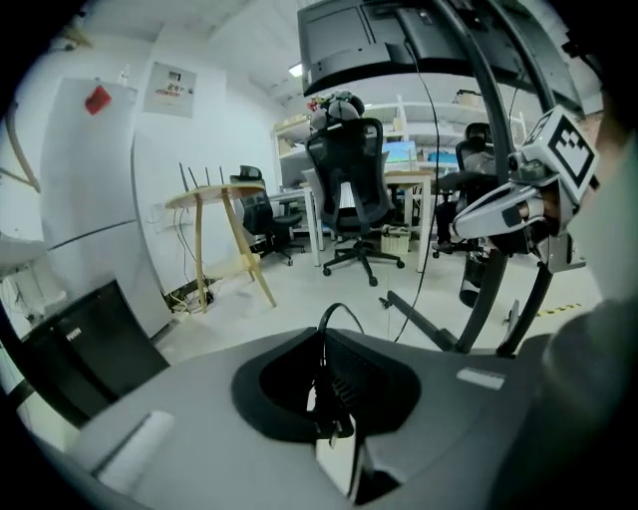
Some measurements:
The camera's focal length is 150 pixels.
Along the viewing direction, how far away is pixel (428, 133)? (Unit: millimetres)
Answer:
1289 mm
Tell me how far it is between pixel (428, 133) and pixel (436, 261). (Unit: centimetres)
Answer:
158.0 cm
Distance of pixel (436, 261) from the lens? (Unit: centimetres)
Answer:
116.0 cm
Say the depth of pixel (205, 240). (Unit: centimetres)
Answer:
118.5 cm
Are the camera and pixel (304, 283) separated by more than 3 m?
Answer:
no
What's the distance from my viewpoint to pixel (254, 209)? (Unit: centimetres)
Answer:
135.8 cm
